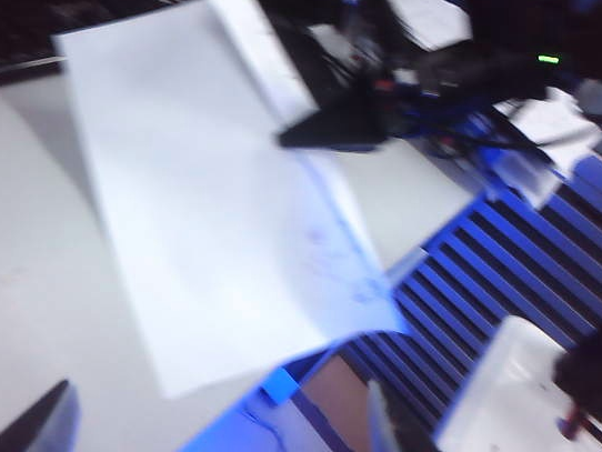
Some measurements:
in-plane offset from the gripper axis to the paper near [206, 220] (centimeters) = left 4.1 / down 12.6
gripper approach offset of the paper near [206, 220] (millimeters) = 253
